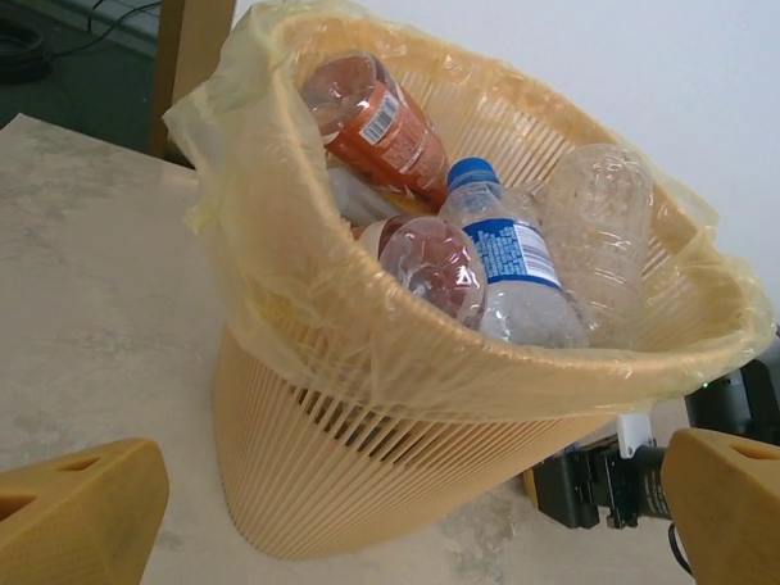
Question: Are my fingertips within 90 mm of the blue-labelled bottle seen at column 529, row 312? Answer yes or no.
Answer: no

